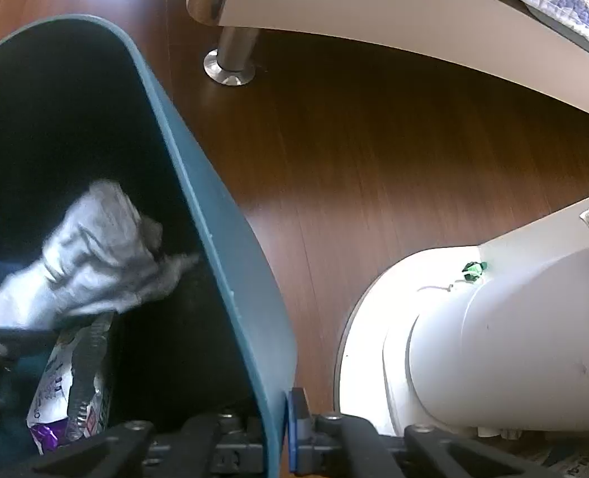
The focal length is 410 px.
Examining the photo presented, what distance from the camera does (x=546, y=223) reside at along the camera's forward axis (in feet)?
1.509

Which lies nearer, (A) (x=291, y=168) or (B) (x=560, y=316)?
(B) (x=560, y=316)

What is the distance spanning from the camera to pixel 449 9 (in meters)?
0.374

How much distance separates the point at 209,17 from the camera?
365mm

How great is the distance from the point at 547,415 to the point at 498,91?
0.712m

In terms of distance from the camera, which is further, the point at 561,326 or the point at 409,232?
the point at 409,232

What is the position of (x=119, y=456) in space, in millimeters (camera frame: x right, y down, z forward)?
(-34, 41, 67)

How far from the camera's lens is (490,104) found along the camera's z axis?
747 millimetres

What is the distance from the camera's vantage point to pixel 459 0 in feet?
1.176

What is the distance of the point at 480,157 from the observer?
670mm

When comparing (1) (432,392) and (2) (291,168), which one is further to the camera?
(2) (291,168)

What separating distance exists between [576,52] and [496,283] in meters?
0.366

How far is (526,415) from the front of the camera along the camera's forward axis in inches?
12.38

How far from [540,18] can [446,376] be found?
428mm

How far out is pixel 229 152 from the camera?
50.2cm

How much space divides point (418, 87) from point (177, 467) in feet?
2.371

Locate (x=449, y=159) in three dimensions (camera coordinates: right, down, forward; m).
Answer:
(0.249, -0.133, 0.636)

